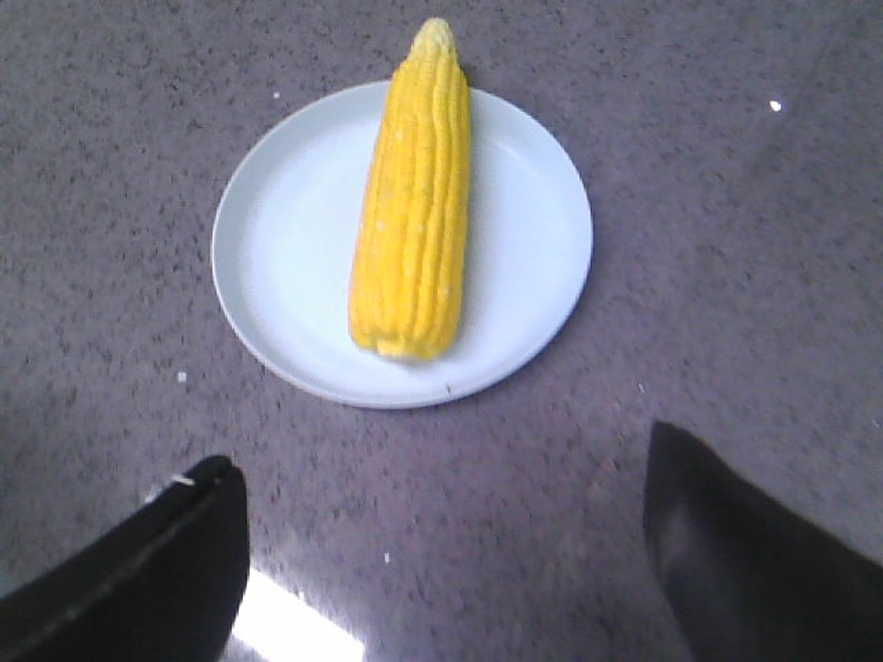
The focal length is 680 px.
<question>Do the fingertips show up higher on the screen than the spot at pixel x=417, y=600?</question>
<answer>Yes.</answer>
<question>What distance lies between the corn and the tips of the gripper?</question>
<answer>About 20.5 cm.</answer>
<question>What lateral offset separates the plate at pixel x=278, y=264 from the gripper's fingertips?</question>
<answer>Left 8.6 cm.</answer>
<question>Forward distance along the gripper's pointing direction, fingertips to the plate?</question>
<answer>About 23.4 cm.</answer>
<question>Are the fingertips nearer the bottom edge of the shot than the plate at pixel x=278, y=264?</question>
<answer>Yes.</answer>
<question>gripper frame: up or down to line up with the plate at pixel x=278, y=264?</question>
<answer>Down.</answer>
